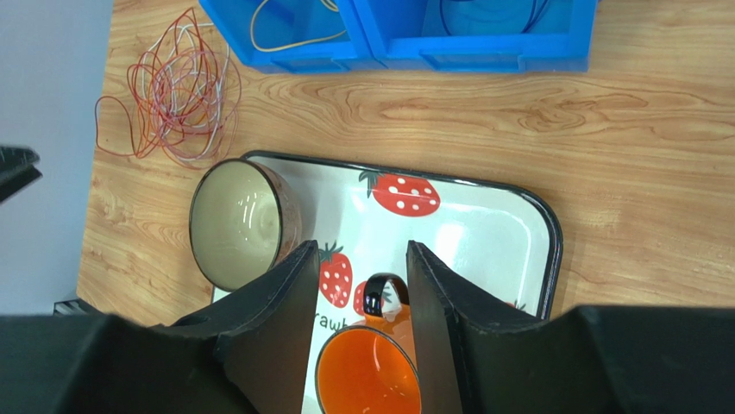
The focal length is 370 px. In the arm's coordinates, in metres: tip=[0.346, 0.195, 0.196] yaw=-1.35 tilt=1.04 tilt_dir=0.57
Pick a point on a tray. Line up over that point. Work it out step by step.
Tray: at (483, 222)
Where the gripper would land: (473, 238)
Offset right in the image ≈ 0.008 m
Offset up in the image ≈ 0.014 m
Image right, in the arm's axes = (cos(yaw), sin(yaw)) = (cos(-1.35), sin(-1.35)) = (0.219, -0.976)
Image up, in the arm's axes = (-sin(yaw), cos(yaw)) = (0.976, 0.219)
Move = offset right * image right + offset up * image up = 0.008 * (0.219, -0.976) + 0.014 * (0.976, 0.219) = (0.015, -0.005) m
New position = tip + move = (0.346, 0.195) + (0.015, -0.005) = (0.361, 0.190) m
Distance to move = sqrt(0.015^2 + (-0.005)^2) = 0.016 m
Already lined up (within 0.02 m)? 0.016 < 0.02, so yes
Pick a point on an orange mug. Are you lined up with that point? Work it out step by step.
Orange mug: at (366, 362)
Where the gripper would land: (473, 238)
Offset right in the image ≈ -0.089 m
Offset up in the image ≈ -0.107 m
Image right, in the arm's axes = (cos(yaw), sin(yaw)) = (cos(-1.35), sin(-1.35)) = (0.219, -0.976)
Image up, in the arm's axes = (-sin(yaw), cos(yaw)) = (0.976, 0.219)
Move = offset right * image right + offset up * image up = -0.089 * (0.219, -0.976) + (-0.107) * (0.976, 0.219) = (-0.124, 0.063) m
New position = tip + move = (0.346, 0.195) + (-0.124, 0.063) = (0.222, 0.258) m
Distance to move = sqrt((-0.124)^2 + 0.063^2) = 0.139 m
Lined up (within 0.02 m)? 0.139 >= 0.02, so no
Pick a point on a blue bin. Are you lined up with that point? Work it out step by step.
Blue bin: at (486, 47)
Where the gripper would land: (473, 238)
Offset right in the image ≈ 0.025 m
Offset up in the image ≈ 0.133 m
Image right, in the arm's axes = (cos(yaw), sin(yaw)) = (cos(-1.35), sin(-1.35)) = (0.219, -0.976)
Image up, in the arm's axes = (-sin(yaw), cos(yaw)) = (0.976, 0.219)
Move = offset right * image right + offset up * image up = 0.025 * (0.219, -0.976) + 0.133 * (0.976, 0.219) = (0.135, 0.005) m
New position = tip + move = (0.346, 0.195) + (0.135, 0.005) = (0.481, 0.200) m
Distance to move = sqrt(0.135^2 + 0.005^2) = 0.135 m
Lined up (within 0.02 m)? 0.135 >= 0.02, so no
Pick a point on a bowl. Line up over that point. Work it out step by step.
Bowl: at (246, 213)
Where the gripper would land: (473, 238)
Offset right in the image ≈ -0.242 m
Offset up in the image ≈ 0.026 m
Image right, in the arm's axes = (cos(yaw), sin(yaw)) = (cos(-1.35), sin(-1.35)) = (0.219, -0.976)
Image up, in the arm's axes = (-sin(yaw), cos(yaw)) = (0.976, 0.219)
Move = offset right * image right + offset up * image up = -0.242 * (0.219, -0.976) + 0.026 * (0.976, 0.219) = (-0.028, 0.242) m
New position = tip + move = (0.346, 0.195) + (-0.028, 0.242) = (0.318, 0.437) m
Distance to move = sqrt((-0.028)^2 + 0.242^2) = 0.244 m
Already lined up (within 0.02 m)? 0.244 >= 0.02, so no
